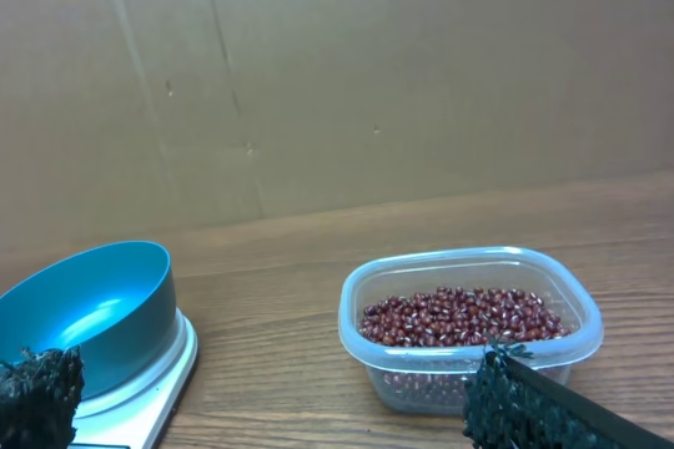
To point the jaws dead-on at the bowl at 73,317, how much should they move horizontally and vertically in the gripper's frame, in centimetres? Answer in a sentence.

The alignment correction needed for the bowl at 73,317 in the gripper's own frame is 21.2 cm left and 18.4 cm down.

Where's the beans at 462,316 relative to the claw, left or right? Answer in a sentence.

To reach the beans at 462,316, the hand has to go right.

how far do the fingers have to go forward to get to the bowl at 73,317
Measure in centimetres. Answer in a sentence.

The gripper's remaining advance to be level with the bowl at 73,317 is 25.6 cm.

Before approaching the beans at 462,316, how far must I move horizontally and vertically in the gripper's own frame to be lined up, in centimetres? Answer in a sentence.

The in-plane displacement from the gripper axis to the beans at 462,316 amounts to 13.3 cm right and 11.6 cm down.

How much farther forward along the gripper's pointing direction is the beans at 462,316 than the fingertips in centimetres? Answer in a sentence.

The axial distance from the jaws to the beans at 462,316 is 17.3 cm.

